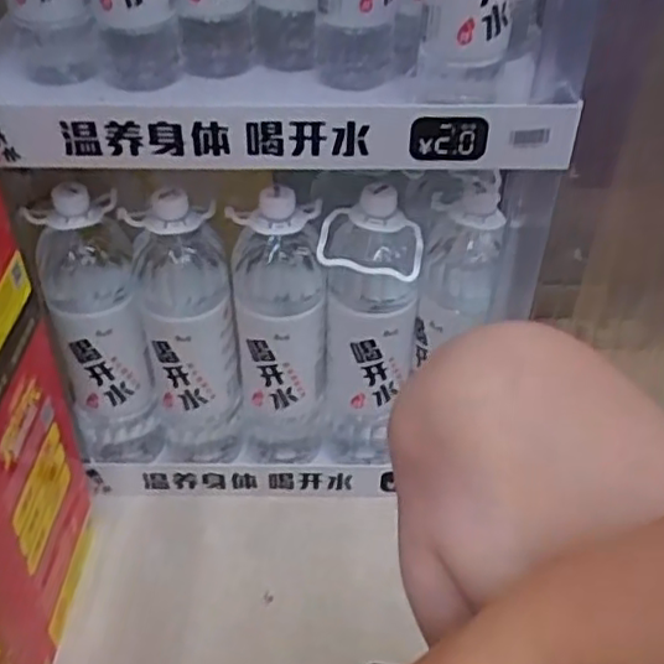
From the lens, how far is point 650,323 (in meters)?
0.819

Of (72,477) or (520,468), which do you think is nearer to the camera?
(520,468)

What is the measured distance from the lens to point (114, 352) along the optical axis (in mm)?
752

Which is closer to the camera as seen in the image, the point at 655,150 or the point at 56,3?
the point at 56,3

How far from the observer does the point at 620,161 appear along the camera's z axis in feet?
2.351

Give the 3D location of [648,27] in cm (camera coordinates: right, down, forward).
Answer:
(23.8, -22.9, 58.6)

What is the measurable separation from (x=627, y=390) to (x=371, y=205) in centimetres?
34.1

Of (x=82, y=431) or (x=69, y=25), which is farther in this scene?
(x=82, y=431)

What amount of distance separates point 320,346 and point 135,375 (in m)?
0.193

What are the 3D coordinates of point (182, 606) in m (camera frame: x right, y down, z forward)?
(-0.147, 0.269, 0.760)

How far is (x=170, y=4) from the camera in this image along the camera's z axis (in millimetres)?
626

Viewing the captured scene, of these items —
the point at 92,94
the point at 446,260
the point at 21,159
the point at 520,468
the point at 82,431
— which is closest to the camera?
the point at 520,468

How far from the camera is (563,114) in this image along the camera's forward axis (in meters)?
0.588

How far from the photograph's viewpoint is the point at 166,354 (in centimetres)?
74.3

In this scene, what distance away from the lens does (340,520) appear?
868 millimetres

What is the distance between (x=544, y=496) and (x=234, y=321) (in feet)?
1.488

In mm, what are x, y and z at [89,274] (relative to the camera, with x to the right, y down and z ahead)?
(-229, -54, 728)

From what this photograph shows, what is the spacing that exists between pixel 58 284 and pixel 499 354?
46.9 centimetres

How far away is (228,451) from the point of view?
0.873 m

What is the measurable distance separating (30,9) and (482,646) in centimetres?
56.9

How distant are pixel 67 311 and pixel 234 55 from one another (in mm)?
281

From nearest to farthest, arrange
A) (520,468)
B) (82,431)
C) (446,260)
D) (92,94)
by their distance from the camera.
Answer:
(520,468) → (92,94) → (446,260) → (82,431)

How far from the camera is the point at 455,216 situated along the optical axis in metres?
0.711
